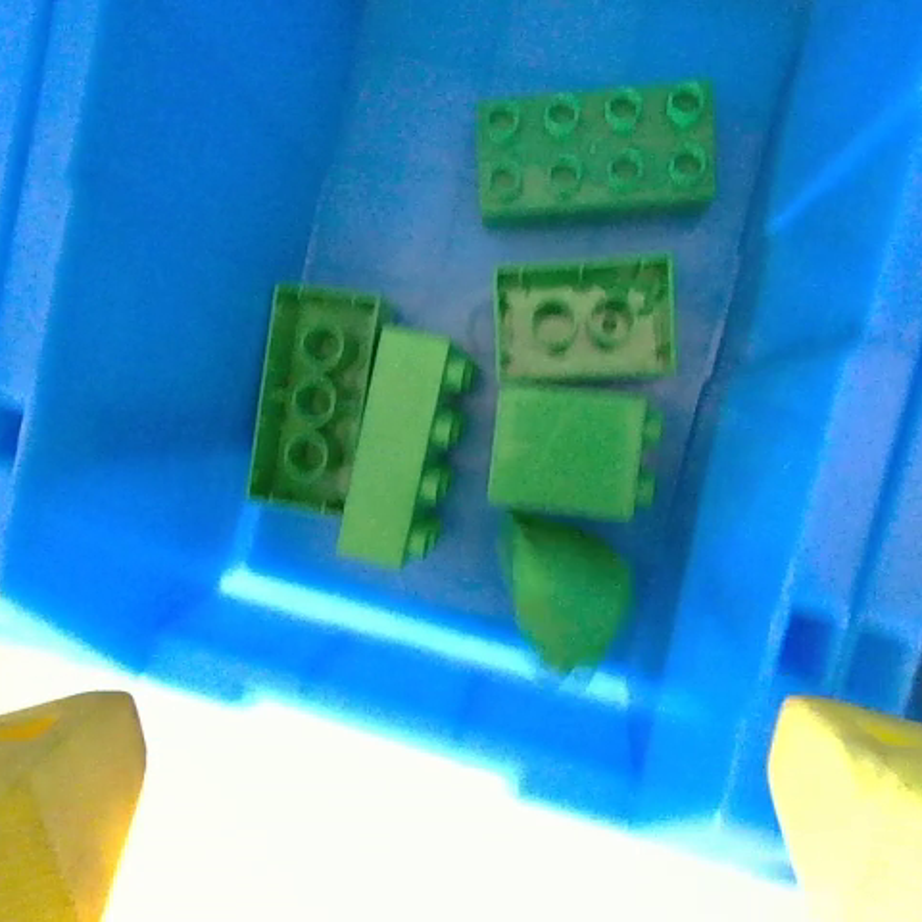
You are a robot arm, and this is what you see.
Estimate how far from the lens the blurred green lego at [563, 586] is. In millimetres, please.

193 mm

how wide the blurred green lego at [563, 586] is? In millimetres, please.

31 mm

